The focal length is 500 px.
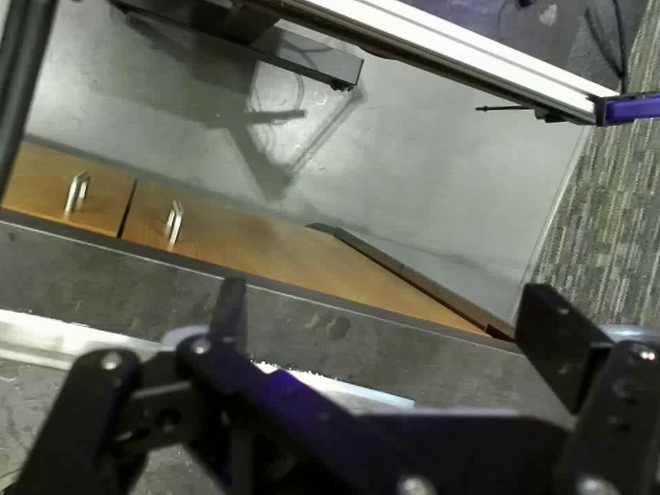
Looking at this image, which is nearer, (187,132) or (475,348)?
(475,348)

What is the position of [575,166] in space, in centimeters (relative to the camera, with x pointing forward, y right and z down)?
(154.7, 72.1, -24.1)

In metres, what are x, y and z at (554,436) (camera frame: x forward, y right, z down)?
(0.094, 0.040, 0.034)

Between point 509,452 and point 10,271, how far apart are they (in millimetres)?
323

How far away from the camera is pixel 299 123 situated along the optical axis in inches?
49.97

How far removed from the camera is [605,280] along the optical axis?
169.9cm

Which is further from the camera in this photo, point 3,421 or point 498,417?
point 3,421

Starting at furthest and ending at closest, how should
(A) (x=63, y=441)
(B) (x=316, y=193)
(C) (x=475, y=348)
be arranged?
1. (B) (x=316, y=193)
2. (C) (x=475, y=348)
3. (A) (x=63, y=441)

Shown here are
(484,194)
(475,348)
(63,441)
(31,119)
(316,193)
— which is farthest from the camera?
(484,194)

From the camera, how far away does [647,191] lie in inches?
65.07

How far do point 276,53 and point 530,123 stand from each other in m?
0.759

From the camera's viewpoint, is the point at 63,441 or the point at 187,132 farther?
the point at 187,132

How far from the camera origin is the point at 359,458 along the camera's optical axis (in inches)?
2.94

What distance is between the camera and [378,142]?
1.348m

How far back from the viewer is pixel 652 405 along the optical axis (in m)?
0.095

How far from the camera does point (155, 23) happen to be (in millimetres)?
1114

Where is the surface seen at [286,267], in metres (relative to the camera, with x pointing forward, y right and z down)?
(0.598, -0.053, 0.024)

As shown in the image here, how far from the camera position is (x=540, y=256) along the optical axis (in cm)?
160.4

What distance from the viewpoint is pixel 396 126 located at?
53.25 inches

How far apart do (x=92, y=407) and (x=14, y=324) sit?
0.279m

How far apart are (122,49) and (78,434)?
1.199 metres

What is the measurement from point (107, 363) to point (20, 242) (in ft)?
0.841

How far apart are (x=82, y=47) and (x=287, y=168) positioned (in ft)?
1.762
